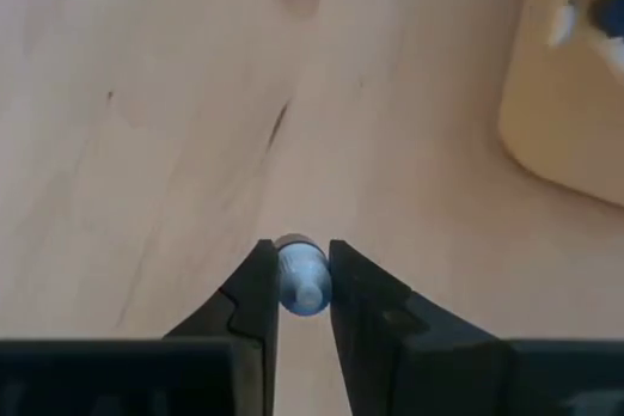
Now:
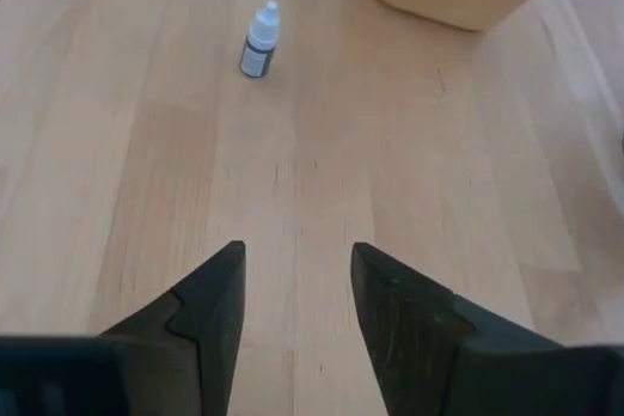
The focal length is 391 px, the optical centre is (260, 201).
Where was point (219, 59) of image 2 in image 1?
hidden
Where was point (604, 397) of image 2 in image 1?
on the gripper
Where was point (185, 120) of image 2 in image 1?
hidden
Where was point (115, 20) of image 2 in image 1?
[103, 208]
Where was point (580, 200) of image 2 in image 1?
out of view
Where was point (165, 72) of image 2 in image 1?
[152, 302]
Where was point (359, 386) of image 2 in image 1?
out of view
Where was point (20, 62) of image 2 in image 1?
out of view
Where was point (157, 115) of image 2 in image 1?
hidden
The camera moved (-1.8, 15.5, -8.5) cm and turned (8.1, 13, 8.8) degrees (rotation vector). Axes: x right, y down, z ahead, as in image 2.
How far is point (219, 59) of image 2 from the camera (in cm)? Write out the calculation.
Same point in image 1: hidden, so can't triangulate
Estimated depth ~ 24.8 cm
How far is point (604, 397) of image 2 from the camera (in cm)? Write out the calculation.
Same point in image 1: it moves with the camera, so can't triangulate
Estimated depth ~ 3.6 cm
